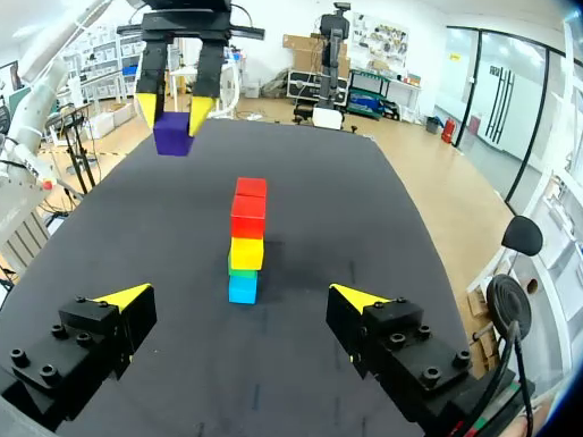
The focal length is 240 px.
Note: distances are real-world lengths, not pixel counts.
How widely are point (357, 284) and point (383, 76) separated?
13.622ft

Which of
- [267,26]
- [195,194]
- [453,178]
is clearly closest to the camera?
[195,194]

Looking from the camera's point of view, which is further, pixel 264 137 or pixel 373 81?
pixel 373 81

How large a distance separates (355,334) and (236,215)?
155 mm

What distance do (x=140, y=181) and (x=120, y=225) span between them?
131 mm

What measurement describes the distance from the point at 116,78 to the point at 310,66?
3197 millimetres

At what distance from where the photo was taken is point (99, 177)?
4.875 feet

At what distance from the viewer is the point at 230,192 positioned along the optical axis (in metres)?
0.42

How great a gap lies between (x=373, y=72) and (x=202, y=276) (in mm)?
4374

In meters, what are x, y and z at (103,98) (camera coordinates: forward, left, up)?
(3.096, 3.490, 2.309)

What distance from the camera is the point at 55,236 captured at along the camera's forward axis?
258 mm

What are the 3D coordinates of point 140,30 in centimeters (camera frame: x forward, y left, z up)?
(12.9, 12.4, 16.6)

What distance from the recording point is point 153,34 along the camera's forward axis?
0.13m

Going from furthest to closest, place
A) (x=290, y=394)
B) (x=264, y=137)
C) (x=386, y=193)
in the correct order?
(x=264, y=137), (x=386, y=193), (x=290, y=394)

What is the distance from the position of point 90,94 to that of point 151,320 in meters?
4.90

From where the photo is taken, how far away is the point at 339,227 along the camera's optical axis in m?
0.39

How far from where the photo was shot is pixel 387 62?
3322mm

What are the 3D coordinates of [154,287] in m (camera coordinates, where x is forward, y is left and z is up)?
(0.254, 0.165, -0.090)

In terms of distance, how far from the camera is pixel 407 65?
3.31 meters

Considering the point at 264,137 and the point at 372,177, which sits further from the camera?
the point at 264,137

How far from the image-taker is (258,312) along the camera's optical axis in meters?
0.26

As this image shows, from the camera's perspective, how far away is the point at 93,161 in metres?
1.67

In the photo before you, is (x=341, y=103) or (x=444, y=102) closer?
(x=341, y=103)
